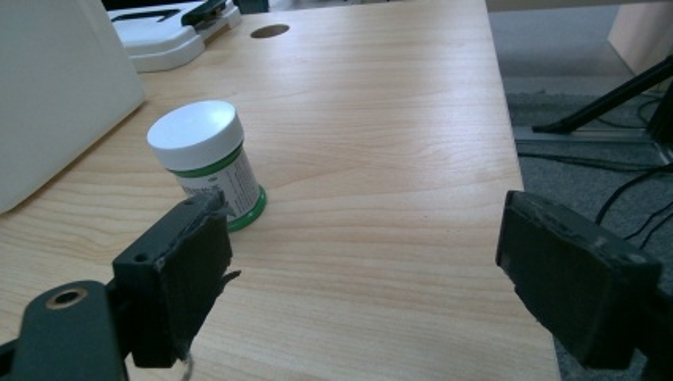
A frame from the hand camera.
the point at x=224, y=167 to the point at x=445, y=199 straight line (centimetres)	10.6
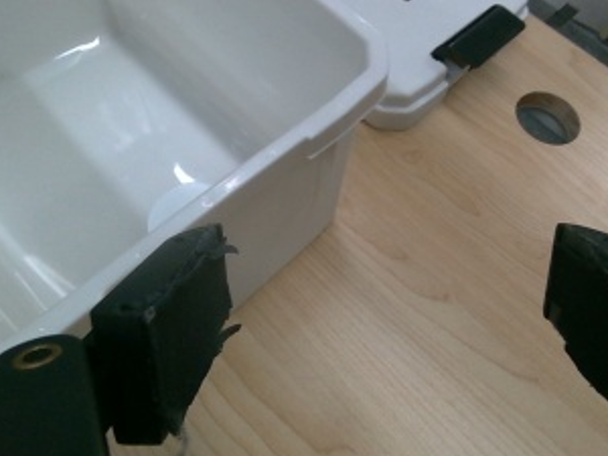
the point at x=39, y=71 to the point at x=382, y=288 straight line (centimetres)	26.8
